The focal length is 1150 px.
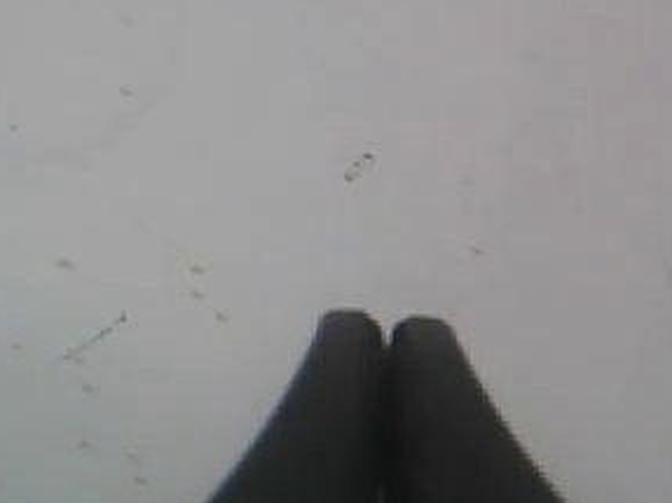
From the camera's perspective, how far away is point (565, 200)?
0.25 m

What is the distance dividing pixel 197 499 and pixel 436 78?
0.10 m

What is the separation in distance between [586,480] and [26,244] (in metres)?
0.13

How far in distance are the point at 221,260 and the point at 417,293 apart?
0.04 m

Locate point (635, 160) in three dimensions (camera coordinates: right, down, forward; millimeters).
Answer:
(66, -20, 252)

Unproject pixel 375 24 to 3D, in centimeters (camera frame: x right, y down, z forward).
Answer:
(0.9, -5.0, 25.2)

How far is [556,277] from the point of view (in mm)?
249

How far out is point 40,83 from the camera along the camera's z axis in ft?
0.82

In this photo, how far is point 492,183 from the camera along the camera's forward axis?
9.86 inches

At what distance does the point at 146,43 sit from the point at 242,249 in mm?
50

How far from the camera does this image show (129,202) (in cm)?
24.8

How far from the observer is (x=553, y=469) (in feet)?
0.81

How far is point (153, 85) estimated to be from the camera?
250mm

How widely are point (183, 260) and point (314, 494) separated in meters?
0.17

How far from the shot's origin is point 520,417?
0.810ft

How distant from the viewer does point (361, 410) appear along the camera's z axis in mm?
100

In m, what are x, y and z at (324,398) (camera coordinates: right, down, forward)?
(-0.001, 0.013, 0.101)

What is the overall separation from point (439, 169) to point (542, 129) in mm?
25
